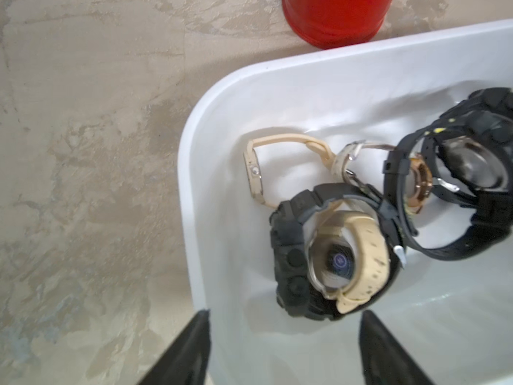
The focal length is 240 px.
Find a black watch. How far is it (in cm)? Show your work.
Position in the image: (493, 139)
Edges: (441, 115), (512, 225)
Size in the image = sqrt((512 - 441)^2 + (225 - 115)^2) = 131 px
Actual size ≈ 7.1 cm
Distance from the camera = focal length * actual size / size in the image = 240 * 7.1 / 131 = 13.0 cm
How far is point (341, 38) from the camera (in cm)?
19.9
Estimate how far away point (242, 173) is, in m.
0.171
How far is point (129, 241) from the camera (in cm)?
16.8
